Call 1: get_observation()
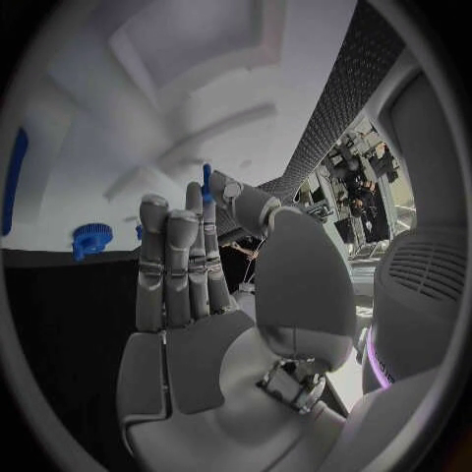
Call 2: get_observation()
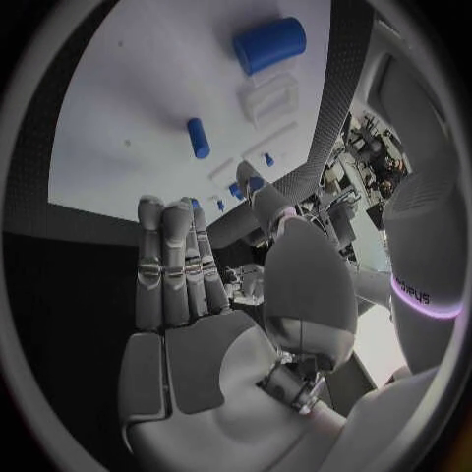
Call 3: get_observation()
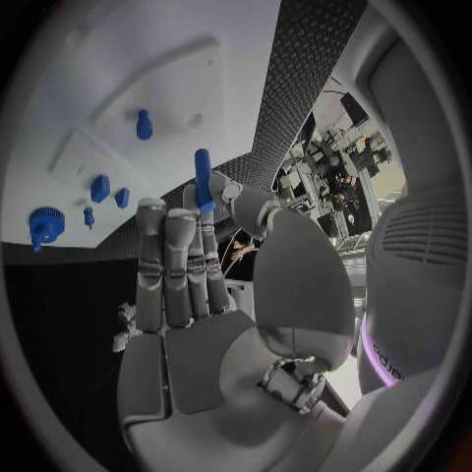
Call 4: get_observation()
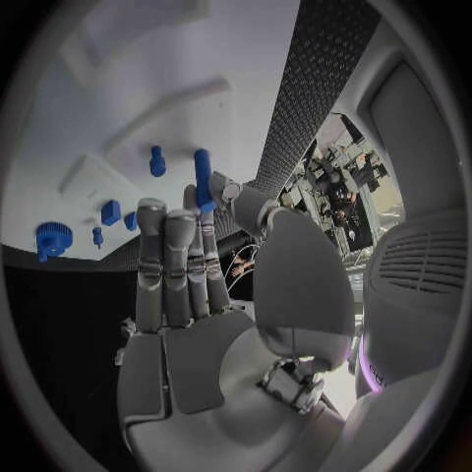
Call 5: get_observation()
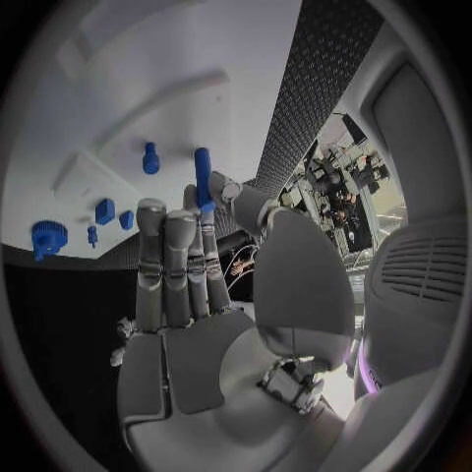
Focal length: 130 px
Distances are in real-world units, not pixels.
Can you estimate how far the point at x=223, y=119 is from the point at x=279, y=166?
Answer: Roughly 6.7 inches in a straight line.
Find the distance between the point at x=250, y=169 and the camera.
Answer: 8.0 inches or so.
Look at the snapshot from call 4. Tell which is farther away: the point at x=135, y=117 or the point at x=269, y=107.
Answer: The point at x=269, y=107 is deeper.
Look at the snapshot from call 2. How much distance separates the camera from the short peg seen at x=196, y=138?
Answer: 4.4 inches or so.
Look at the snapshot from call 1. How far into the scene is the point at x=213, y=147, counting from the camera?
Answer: That's 4.3 inches.
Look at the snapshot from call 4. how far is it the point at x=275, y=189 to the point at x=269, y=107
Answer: About 9.9 inches apart.
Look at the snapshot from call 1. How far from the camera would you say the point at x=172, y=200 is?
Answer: I'd estimate 6.4 inches.
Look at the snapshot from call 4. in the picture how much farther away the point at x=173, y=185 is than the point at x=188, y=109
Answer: My estimate is 2.9 inches.
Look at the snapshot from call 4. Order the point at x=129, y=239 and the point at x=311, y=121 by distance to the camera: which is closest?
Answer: Pretty sure it's the point at x=311, y=121.
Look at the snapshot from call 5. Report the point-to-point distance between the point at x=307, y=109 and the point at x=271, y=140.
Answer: ~2.3 inches
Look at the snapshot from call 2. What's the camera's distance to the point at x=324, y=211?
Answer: 42.9 inches.
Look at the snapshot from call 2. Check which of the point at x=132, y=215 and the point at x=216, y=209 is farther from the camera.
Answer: The farther one is the point at x=216, y=209.
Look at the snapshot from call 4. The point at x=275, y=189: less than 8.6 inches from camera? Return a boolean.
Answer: false
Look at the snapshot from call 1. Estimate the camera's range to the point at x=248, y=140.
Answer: I'd estimate 4.6 inches.
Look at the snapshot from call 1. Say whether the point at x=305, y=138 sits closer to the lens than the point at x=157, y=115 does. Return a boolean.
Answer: false
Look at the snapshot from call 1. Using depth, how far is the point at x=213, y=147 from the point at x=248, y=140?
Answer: Around 1.4 inches.
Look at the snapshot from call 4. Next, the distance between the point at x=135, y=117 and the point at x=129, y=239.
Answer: That's roughly 9.0 inches.
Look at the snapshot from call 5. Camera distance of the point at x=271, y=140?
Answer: Close to 6.3 inches.
